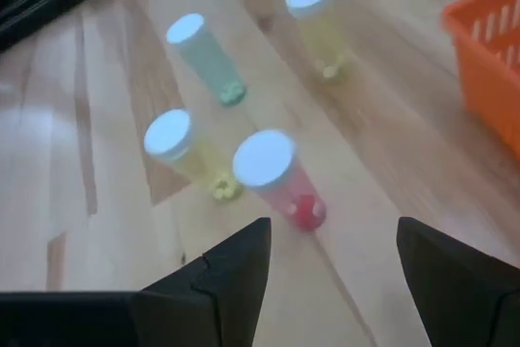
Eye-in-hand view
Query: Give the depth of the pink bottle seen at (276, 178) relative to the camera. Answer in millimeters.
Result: roughly 119 millimetres
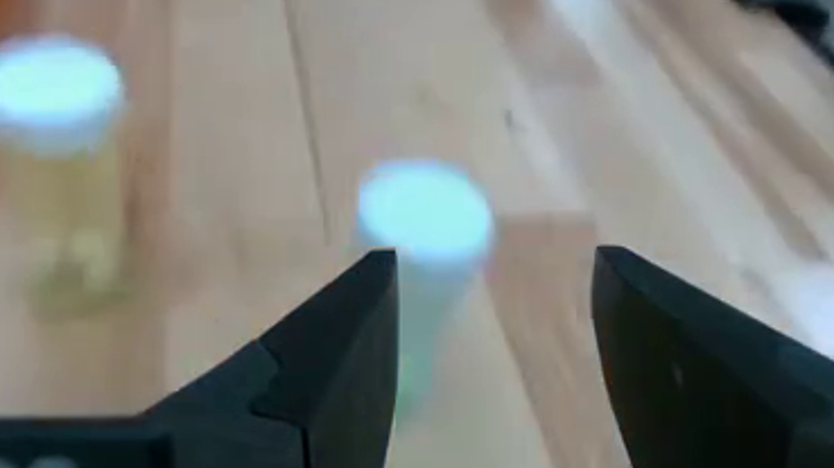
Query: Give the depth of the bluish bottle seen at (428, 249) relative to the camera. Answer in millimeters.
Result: roughly 134 millimetres
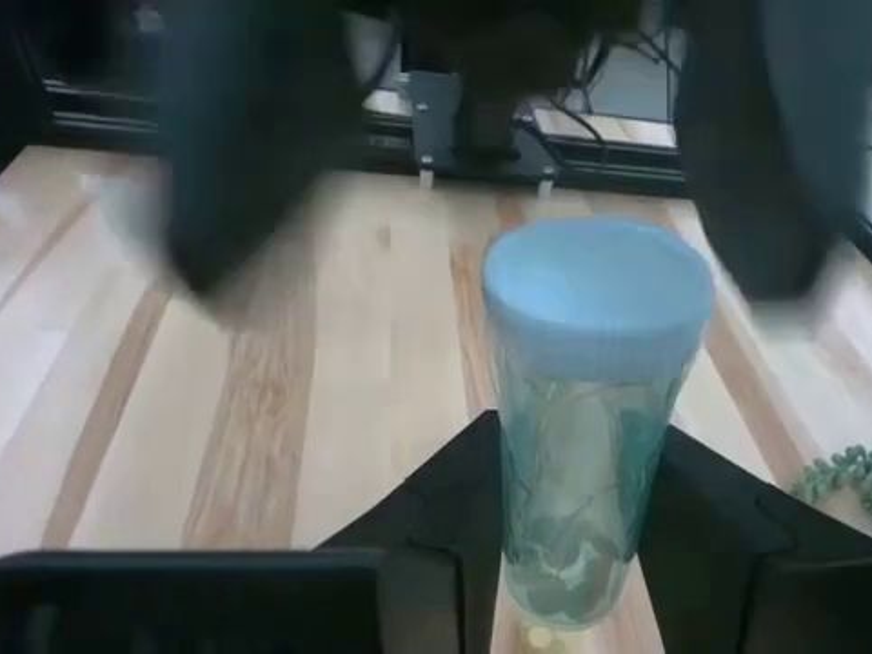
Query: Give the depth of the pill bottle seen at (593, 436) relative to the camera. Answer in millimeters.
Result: roughly 78 millimetres
